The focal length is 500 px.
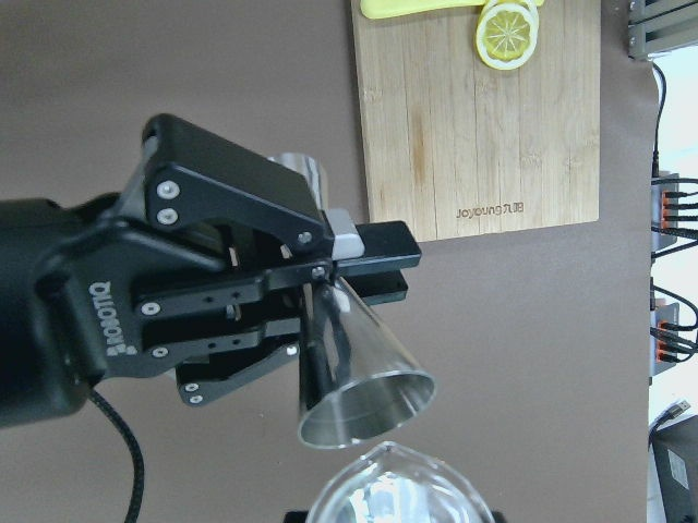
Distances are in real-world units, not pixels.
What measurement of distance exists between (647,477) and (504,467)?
0.622 feet

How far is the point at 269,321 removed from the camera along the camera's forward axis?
0.181 metres

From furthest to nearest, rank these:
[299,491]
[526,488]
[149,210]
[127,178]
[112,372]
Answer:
[526,488]
[299,491]
[127,178]
[112,372]
[149,210]

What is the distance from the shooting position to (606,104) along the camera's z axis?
1.676 feet

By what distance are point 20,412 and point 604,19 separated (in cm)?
56.2

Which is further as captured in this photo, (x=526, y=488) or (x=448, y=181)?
(x=526, y=488)

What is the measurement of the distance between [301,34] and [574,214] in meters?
0.323

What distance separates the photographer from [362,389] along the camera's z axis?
0.162m

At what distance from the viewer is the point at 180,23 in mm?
447

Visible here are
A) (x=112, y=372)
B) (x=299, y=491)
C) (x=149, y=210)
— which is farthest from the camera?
(x=299, y=491)

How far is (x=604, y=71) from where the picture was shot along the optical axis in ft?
1.649

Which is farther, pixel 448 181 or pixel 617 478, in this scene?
pixel 617 478

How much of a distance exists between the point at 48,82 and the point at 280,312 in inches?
15.51

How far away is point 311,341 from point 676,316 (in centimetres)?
68.7

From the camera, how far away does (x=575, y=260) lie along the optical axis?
54.7 centimetres

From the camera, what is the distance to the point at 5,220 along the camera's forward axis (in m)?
0.143

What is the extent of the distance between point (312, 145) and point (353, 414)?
36.2 cm

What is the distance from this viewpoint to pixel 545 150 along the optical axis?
1.639ft

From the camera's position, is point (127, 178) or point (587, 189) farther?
point (587, 189)

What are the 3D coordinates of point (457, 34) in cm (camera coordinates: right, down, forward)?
(9.9, -20.8, 46.5)

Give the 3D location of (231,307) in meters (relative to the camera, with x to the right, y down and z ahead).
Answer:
(-0.042, 0.017, 0.178)

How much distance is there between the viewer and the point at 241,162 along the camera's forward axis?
155 mm

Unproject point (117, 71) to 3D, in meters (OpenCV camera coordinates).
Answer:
(-0.207, -0.168, 0.448)
